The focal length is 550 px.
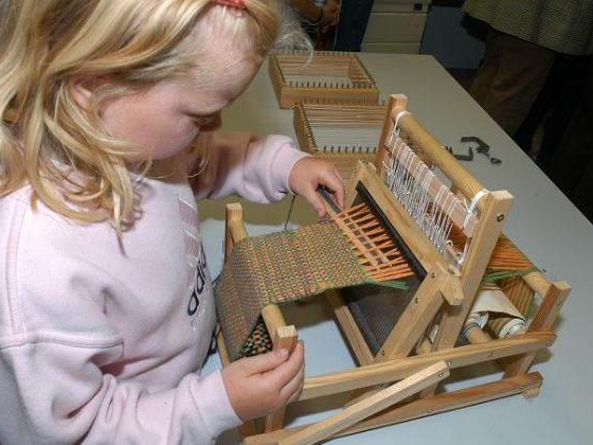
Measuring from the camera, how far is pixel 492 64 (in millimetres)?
2728

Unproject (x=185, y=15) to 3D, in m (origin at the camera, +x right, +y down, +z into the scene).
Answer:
(-0.10, -0.20, 0.52)

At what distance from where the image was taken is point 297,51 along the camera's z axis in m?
1.68

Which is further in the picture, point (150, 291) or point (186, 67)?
point (150, 291)

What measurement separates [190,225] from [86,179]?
9.1 inches

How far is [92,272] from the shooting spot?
608 millimetres

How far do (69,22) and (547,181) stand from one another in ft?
3.98

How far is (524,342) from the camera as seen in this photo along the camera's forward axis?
85cm

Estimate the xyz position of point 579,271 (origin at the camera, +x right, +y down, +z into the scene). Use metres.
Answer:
(0.58, 0.10, 1.15)

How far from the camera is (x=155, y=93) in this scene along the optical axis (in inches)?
22.8

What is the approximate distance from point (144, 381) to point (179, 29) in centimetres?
50

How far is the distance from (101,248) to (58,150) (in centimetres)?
12

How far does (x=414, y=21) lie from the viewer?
3.19 meters

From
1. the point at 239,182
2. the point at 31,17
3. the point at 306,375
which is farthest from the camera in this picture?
the point at 239,182

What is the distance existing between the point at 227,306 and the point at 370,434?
0.29m

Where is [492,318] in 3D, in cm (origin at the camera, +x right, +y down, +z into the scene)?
(32, 16, 91)

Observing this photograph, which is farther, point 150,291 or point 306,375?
point 306,375

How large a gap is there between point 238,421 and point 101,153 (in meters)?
0.36

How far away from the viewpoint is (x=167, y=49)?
1.76 feet

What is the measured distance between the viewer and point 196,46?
1.80ft

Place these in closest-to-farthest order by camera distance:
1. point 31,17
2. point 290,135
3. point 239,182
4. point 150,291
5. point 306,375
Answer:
point 31,17 < point 150,291 < point 306,375 < point 239,182 < point 290,135

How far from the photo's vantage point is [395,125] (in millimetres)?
880

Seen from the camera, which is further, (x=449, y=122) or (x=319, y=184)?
(x=449, y=122)
